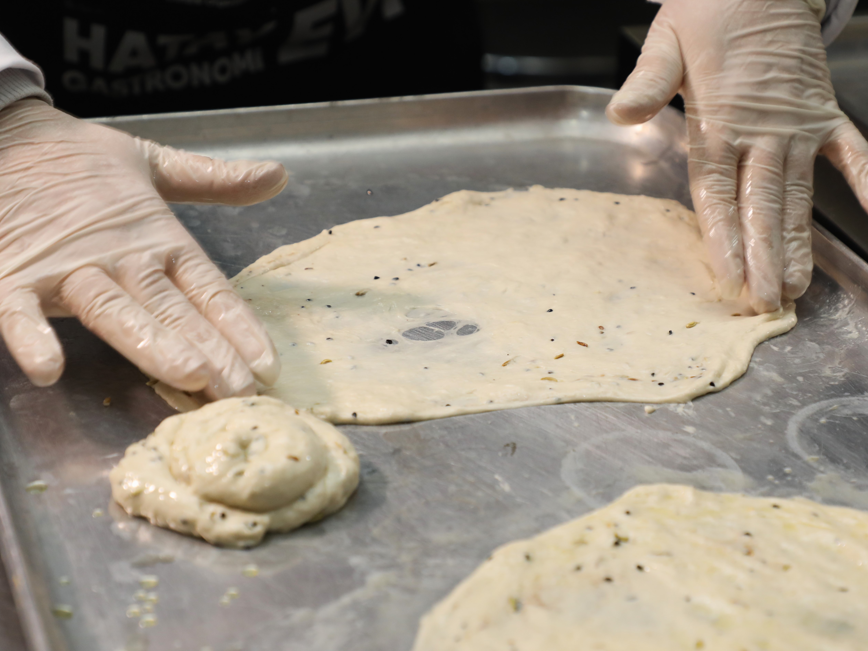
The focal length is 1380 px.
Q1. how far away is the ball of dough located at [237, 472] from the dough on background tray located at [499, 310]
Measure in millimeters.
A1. 174 millimeters.

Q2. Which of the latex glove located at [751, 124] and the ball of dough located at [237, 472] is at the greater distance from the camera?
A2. The latex glove.

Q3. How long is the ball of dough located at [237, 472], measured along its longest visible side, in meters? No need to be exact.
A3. 0.10 meters.

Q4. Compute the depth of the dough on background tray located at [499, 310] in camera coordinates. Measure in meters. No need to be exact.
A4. 0.67 meters.

